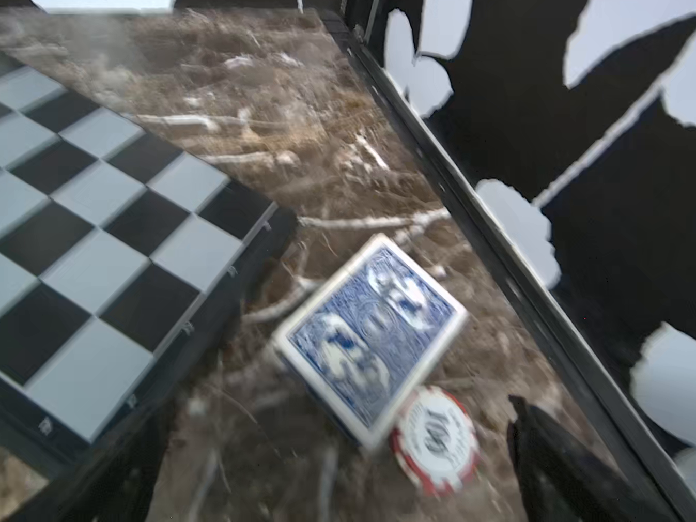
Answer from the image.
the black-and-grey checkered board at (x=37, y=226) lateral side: Left
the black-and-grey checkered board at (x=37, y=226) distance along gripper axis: 9 cm
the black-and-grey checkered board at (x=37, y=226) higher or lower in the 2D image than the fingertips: Higher
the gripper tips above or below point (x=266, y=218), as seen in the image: Below
